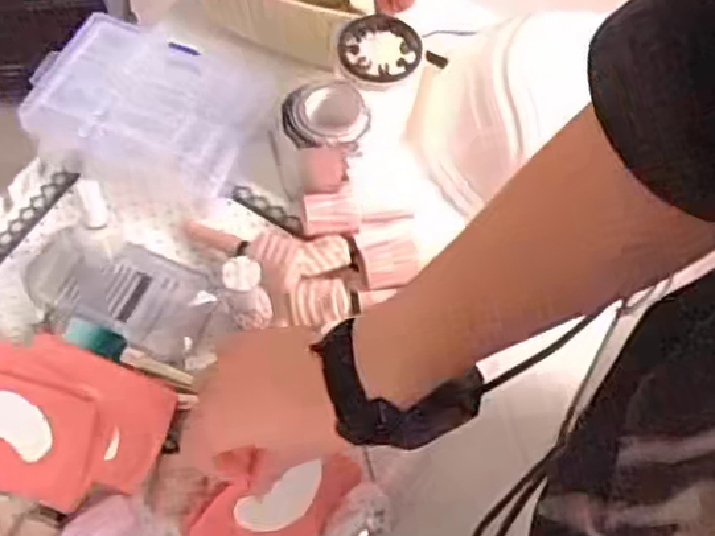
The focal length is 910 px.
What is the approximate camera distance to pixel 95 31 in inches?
26.95

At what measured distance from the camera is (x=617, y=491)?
1.308ft

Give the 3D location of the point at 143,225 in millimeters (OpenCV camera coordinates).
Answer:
(-161, -32, 681)

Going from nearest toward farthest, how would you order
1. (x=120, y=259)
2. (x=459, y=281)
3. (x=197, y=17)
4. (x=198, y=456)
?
(x=459, y=281) < (x=198, y=456) < (x=120, y=259) < (x=197, y=17)

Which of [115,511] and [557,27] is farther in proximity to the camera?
[557,27]

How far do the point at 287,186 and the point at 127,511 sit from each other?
281mm

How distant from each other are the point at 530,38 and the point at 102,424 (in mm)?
403

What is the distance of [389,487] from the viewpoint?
580 mm

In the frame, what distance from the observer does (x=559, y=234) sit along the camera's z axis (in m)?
0.442

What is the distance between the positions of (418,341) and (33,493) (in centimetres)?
28.0

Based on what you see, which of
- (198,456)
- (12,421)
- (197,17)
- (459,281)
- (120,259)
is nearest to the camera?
(459,281)

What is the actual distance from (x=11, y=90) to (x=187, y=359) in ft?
3.492

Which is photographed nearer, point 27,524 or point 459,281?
point 459,281

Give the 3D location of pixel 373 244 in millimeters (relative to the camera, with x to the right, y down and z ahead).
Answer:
(12, -17, 666)

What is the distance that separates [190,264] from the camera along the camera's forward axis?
656 mm

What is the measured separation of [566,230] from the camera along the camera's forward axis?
0.440m

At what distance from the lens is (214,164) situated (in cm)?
64.9

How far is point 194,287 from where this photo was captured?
2.138 ft

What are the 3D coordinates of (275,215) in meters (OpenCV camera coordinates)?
(-0.062, -0.040, 0.689)

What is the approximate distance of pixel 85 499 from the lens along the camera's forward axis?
0.572 meters

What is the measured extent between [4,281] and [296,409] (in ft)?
0.905

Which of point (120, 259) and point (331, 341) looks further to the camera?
point (120, 259)

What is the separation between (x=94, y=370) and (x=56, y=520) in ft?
0.309
